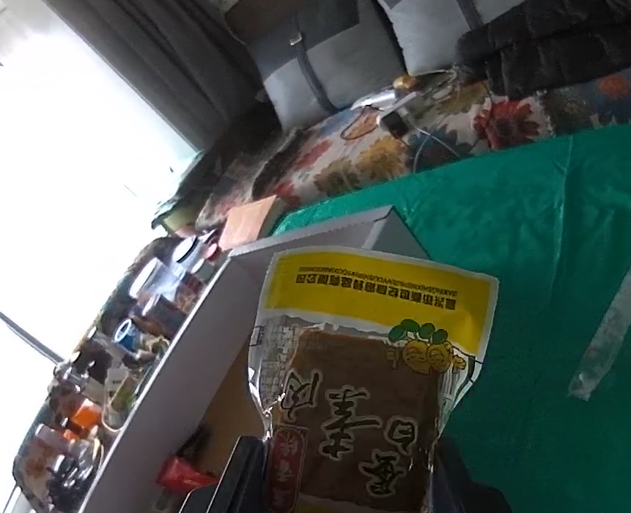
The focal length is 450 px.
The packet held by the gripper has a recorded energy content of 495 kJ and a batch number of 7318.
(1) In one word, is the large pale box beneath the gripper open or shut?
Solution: Open
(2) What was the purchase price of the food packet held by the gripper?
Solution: The photo does not show the price of the packet, so it cannot be determined.
(3) Seen from the camera, which is farther off, the box near x=201, y=360 or the spot near x=604, y=23?
Solution: spot near x=604, y=23
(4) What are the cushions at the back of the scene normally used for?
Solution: Supporting a seated person's back
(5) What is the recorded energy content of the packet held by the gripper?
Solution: The recorded energy content of the packet is 495 kJ.
